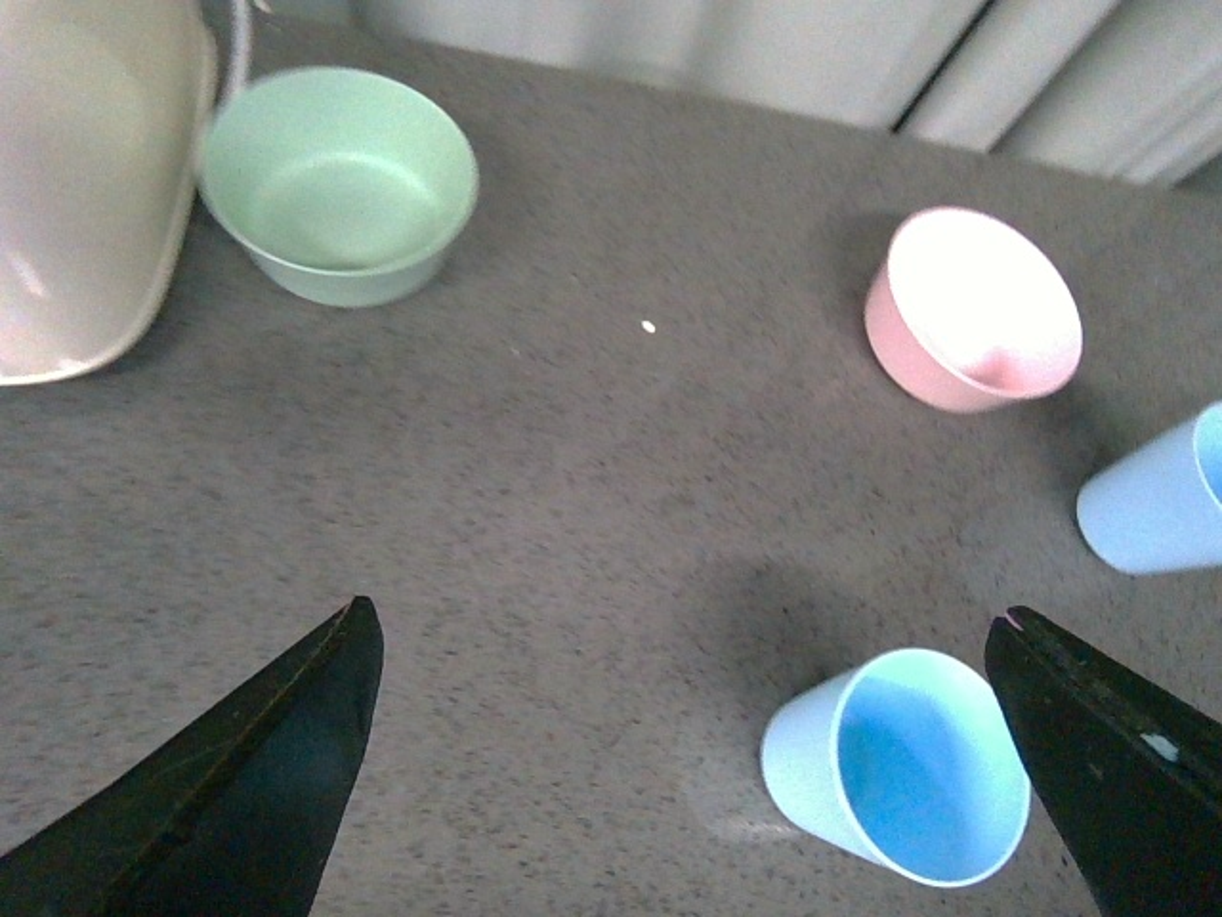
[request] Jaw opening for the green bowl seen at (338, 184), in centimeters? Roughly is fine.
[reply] 12 centimetres
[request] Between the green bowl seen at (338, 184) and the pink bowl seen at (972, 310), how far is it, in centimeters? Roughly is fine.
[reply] 36 centimetres
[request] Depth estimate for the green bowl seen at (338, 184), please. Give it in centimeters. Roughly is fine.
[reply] 38 centimetres
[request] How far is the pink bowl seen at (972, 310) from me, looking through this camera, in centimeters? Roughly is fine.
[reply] 44 centimetres
